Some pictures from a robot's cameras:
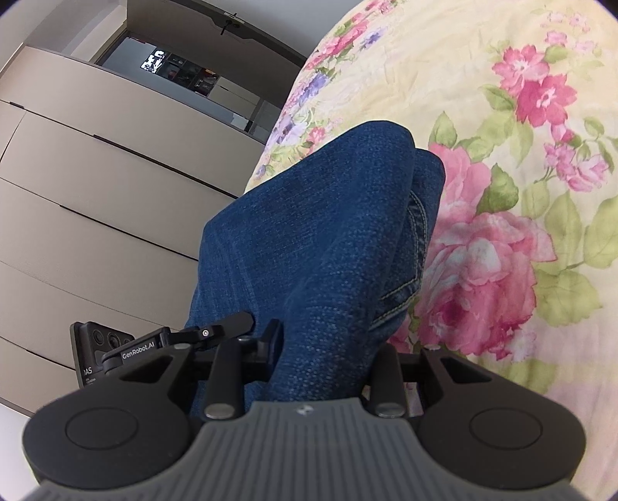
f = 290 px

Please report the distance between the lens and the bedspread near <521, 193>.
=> 19.0cm
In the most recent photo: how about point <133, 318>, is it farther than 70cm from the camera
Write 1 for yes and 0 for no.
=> 1
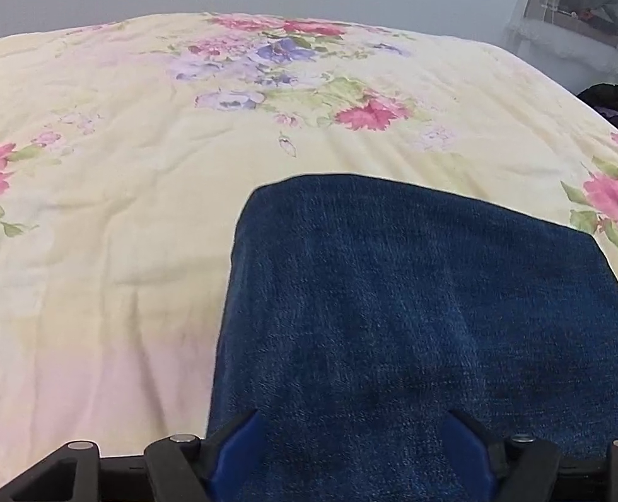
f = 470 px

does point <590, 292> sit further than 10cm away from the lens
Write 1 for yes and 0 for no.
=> 1
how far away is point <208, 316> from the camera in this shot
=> 28.3cm
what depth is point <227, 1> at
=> 178.3cm
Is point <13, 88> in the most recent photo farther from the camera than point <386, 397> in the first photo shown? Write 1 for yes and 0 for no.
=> 1
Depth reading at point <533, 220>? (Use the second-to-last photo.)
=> 17.7cm
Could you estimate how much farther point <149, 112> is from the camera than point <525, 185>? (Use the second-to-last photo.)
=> 109.0cm
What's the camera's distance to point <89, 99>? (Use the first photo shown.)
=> 106.7cm
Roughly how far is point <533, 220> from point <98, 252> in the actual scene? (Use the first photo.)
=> 175.4cm
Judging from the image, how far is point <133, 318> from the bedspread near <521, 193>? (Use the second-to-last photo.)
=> 179.4cm
